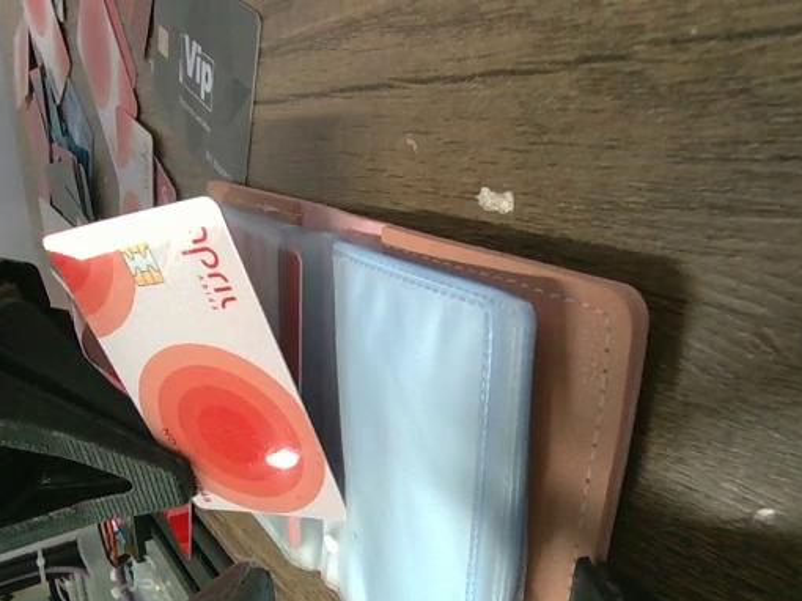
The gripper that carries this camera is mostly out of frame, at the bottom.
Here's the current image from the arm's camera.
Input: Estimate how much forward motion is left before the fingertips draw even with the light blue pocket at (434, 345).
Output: Roughly 2.6 cm.
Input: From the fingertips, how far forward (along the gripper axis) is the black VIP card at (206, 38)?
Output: Roughly 13.8 cm.
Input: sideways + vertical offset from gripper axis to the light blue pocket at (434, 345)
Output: 0.2 cm right, 3.2 cm up.
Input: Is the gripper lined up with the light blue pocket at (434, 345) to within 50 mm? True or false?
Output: True.
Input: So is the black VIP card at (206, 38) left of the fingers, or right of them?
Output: Left.
